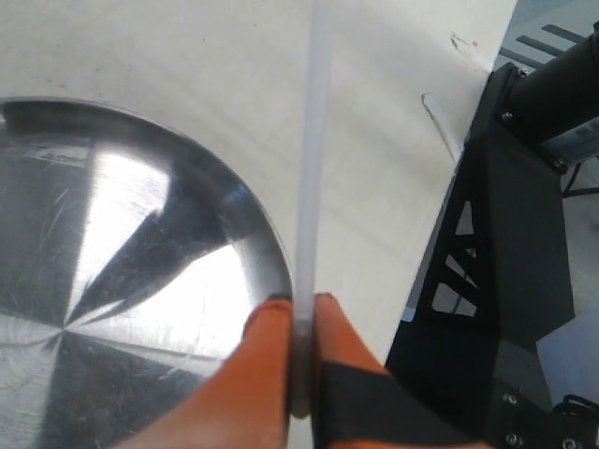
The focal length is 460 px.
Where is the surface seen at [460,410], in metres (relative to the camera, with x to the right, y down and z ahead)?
(0.111, 0.142, 0.319)

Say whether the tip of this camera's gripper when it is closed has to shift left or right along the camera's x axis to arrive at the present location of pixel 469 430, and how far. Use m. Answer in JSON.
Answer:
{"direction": "right", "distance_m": 0.107}

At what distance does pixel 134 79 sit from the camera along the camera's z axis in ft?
0.946

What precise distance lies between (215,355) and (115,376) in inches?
2.03

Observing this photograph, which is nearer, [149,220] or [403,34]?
[149,220]

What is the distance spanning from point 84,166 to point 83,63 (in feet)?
0.218

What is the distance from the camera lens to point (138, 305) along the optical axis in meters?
0.250

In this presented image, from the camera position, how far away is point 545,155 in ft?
1.317

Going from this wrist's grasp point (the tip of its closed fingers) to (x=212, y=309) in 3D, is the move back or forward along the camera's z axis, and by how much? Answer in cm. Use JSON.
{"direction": "forward", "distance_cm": 14.5}

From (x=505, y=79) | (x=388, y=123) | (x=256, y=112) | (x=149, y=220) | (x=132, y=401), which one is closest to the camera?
(x=132, y=401)

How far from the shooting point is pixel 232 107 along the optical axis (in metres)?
0.312

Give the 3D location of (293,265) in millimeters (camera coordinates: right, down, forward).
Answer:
(-3, 39, 292)

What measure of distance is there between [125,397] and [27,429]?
4.4cm

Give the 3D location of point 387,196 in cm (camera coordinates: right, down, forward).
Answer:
(6.7, -0.5, 34.5)

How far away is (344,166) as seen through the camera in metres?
0.338

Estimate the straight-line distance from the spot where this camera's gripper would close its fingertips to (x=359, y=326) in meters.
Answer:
0.191

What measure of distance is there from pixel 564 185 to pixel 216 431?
0.481 meters

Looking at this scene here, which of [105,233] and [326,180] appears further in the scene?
[326,180]

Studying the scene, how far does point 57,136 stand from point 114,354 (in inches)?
4.80

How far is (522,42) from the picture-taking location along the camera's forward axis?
3.679 ft

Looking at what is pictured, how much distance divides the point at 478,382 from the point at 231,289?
0.182 metres

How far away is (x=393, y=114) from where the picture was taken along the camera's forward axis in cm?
37.4

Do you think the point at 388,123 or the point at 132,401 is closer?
the point at 132,401

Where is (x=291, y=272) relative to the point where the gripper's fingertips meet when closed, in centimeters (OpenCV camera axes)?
(-0.6, 1.0, 15.6)

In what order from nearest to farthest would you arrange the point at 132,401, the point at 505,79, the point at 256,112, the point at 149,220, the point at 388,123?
the point at 132,401 < the point at 149,220 < the point at 256,112 < the point at 388,123 < the point at 505,79

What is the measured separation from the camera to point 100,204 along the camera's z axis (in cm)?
25.7

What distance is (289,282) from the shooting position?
27.2 cm
